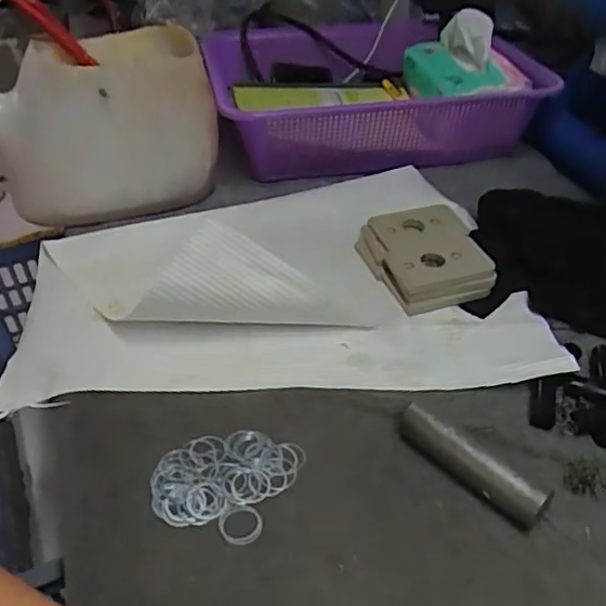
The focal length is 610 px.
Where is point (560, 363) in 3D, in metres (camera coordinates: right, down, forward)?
(0.177, 0.041, 0.420)

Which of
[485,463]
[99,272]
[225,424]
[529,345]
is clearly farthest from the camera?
[99,272]

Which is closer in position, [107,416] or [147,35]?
[107,416]

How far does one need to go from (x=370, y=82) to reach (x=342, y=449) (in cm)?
51.8

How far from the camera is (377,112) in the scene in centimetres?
58.1

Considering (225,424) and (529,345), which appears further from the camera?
(529,345)

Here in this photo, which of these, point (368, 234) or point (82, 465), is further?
point (368, 234)

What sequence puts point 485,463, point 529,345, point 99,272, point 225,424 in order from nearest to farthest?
point 485,463, point 225,424, point 529,345, point 99,272

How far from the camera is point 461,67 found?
64.2cm

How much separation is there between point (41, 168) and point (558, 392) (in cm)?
44.8

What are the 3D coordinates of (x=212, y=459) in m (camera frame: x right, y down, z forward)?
(-0.055, 0.095, 0.371)

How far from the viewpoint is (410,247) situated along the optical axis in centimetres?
50.7

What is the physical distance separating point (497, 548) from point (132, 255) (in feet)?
1.168

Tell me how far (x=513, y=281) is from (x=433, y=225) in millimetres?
82

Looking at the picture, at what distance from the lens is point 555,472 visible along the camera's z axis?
369 millimetres

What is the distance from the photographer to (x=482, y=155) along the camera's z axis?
25.51 inches

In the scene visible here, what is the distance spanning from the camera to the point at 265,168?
623mm

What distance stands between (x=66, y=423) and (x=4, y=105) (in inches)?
10.45

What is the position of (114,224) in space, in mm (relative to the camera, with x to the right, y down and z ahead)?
(-176, -73, 570)

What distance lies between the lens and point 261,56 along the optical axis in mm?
798

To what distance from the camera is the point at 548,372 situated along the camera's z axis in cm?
41.8

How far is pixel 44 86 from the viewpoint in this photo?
48.9 centimetres

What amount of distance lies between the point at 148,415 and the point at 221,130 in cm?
29.3
